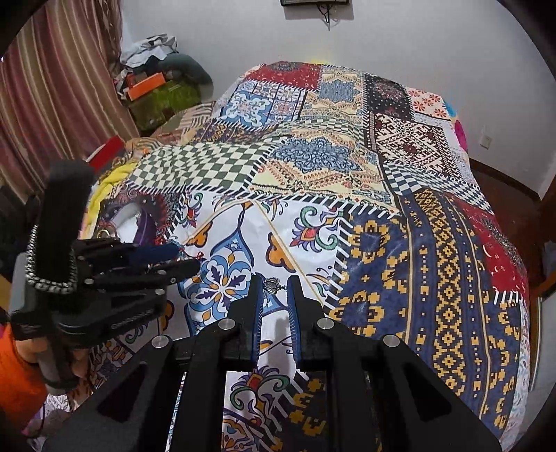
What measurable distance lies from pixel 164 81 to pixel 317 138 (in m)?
1.441

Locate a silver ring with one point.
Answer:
(272, 286)

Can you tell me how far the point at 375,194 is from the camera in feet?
0.729

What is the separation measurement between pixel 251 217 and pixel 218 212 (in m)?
0.039

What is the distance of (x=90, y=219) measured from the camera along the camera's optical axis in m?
0.419

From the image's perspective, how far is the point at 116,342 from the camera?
0.158 meters

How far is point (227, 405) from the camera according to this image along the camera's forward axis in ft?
0.388

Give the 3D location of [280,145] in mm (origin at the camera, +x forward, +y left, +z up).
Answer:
(303, -14, 126)

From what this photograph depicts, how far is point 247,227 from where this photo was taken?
0.209 meters

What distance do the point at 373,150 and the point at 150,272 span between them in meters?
0.422

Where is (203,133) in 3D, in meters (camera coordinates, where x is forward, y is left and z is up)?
(0.483, 0.170, 0.244)

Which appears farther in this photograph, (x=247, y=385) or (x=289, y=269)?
(x=289, y=269)

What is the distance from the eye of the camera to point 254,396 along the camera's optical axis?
114mm

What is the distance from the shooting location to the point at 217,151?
0.306m

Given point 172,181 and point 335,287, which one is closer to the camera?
point 335,287

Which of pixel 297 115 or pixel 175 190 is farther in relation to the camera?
pixel 297 115

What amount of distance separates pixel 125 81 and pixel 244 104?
1.532 meters

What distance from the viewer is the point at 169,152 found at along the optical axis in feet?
1.139
